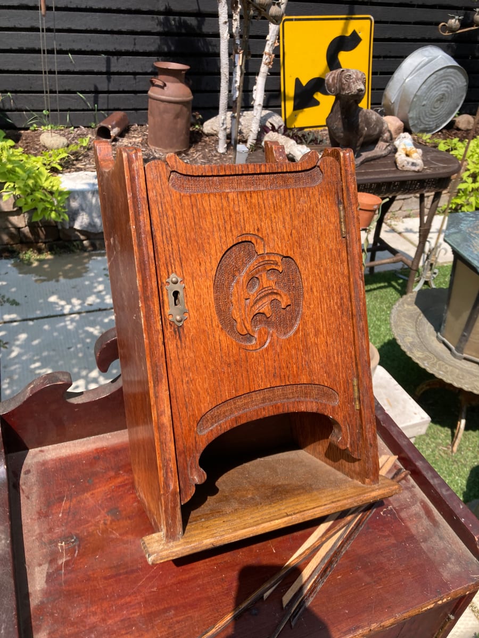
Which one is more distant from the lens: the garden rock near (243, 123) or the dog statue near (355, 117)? the garden rock
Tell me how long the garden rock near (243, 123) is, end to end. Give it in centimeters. 53 cm
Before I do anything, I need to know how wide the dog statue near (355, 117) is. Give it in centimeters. 23 cm
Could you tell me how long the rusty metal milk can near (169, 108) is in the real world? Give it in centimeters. 54 cm
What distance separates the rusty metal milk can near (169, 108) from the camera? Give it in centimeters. 434 cm
